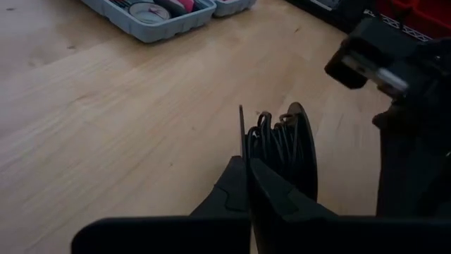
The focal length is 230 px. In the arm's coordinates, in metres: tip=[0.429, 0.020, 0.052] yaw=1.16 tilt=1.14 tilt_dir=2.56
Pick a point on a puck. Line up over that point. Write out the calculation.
Puck: pixel (290, 159)
Going straight down, the gripper lands at: (215, 212)
Gap right in the picture ≈ 0.026 m
Gap up in the picture ≈ 0.011 m
Picture right, in the arm's axes = (cos(yaw), sin(yaw)) = (cos(1.16), sin(1.16)) = (0.399, 0.917)
Picture up, in the arm's axes = (-sin(yaw), cos(yaw)) = (-0.917, 0.399)
Move = gap right × picture right + gap up × picture up = 0.026 × (0.399, 0.917) + 0.011 × (-0.917, 0.399) = (0.000, 0.028) m
New position = tip + move = (0.429, 0.020) + (0.000, 0.028) = (0.429, 0.048) m
Distance to move = √(0.000² + 0.028²) = 0.028 m
Already lined up (within 0.02 m)? 0.028 ≥ 0.02, so no
